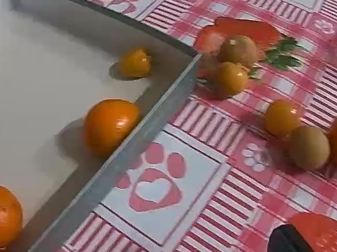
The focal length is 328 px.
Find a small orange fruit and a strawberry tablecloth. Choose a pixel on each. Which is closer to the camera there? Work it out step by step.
Small orange fruit: at (136, 62), depth ≈ 22.2 cm
Strawberry tablecloth: at (191, 207), depth ≈ 18.3 cm
Depths: 18.3 < 22.2
Closer to the camera: strawberry tablecloth
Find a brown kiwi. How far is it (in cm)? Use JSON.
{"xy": [238, 49], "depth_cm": 21.1}
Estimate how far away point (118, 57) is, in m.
0.245
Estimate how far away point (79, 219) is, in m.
0.178
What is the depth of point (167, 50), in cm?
21.1
